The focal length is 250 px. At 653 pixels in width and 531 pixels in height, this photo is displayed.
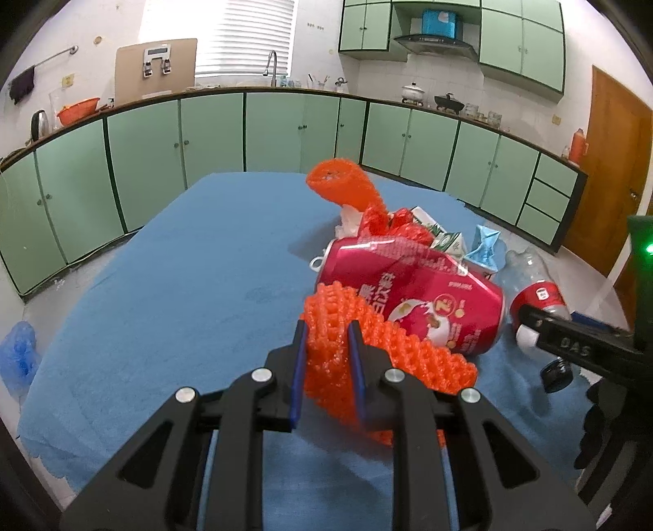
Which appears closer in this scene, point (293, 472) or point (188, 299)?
point (293, 472)

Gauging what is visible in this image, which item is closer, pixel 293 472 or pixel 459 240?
pixel 293 472

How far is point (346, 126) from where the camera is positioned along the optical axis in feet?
6.528

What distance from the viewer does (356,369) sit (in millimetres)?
82

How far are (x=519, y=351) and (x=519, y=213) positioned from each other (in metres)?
1.992

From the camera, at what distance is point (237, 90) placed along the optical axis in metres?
1.134

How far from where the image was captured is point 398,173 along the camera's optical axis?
2.181 meters

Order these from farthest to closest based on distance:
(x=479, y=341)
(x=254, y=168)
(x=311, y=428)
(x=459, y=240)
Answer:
(x=254, y=168), (x=459, y=240), (x=479, y=341), (x=311, y=428)

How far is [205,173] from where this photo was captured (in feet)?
4.227

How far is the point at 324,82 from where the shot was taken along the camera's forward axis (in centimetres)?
207.5

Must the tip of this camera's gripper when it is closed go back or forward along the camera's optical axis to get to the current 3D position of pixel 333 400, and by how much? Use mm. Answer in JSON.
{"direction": "back", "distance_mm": 31}

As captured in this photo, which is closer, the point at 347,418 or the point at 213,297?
the point at 347,418

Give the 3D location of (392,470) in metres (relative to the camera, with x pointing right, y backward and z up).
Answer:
(0.036, -0.106, -0.117)

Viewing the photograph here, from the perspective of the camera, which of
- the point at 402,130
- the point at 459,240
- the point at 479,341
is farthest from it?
the point at 402,130

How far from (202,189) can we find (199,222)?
13.4 cm

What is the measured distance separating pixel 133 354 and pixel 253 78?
85.00 inches

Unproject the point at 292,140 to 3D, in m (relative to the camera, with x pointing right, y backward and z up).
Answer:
(-0.260, -1.640, 0.914)

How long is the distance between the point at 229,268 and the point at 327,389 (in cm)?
17.7

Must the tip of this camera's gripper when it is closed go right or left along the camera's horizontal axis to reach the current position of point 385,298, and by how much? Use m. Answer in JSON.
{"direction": "right", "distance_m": 0.040}

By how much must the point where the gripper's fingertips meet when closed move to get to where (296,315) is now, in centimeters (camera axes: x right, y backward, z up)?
(-2.6, -6.6, -0.3)

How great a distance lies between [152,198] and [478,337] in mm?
1495

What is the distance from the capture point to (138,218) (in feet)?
3.534

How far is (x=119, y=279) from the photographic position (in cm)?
20.4

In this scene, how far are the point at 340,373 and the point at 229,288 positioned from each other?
0.152 metres

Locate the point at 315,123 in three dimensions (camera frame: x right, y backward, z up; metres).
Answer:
(-0.102, -1.709, 1.110)

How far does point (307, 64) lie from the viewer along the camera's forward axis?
184.2 centimetres

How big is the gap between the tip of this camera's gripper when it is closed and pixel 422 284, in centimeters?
8.5
